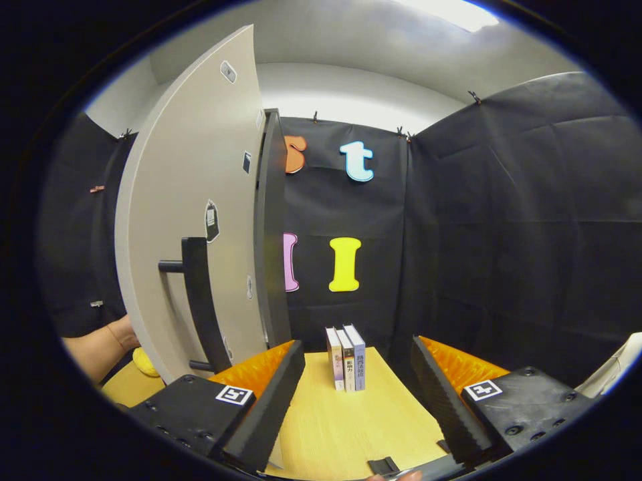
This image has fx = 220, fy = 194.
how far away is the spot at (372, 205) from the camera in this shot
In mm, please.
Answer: 1144 mm.
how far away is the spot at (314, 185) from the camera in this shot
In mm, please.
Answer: 1079 mm.
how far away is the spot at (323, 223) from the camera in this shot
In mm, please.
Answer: 1094 mm.
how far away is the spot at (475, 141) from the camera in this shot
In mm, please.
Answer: 618 mm.
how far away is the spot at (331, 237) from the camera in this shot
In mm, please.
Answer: 1105 mm.
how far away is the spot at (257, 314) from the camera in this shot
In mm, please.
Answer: 420 mm.
